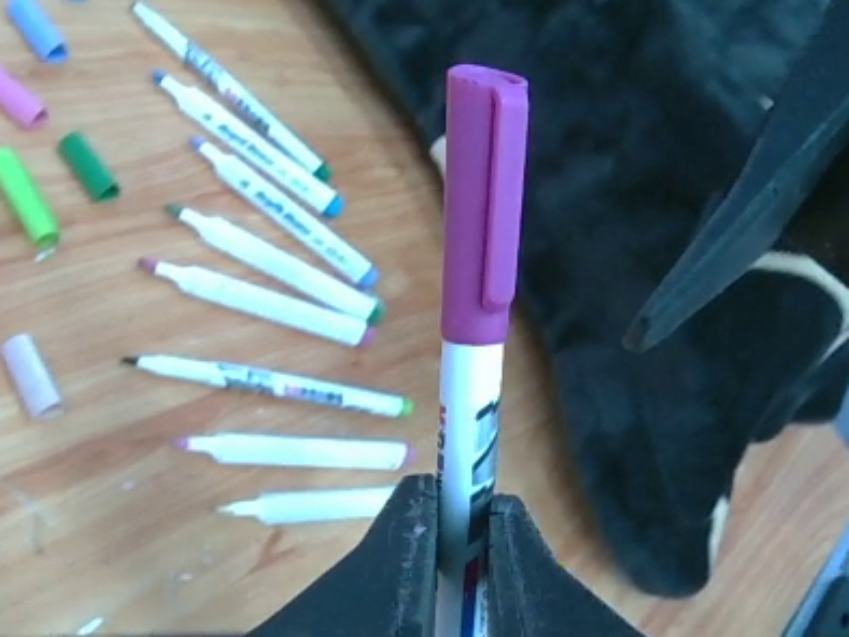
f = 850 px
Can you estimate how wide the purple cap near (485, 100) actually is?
1.1cm

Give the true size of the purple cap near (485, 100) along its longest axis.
4.0cm

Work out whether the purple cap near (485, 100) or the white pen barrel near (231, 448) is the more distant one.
the white pen barrel

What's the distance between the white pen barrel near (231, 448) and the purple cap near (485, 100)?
25.2cm

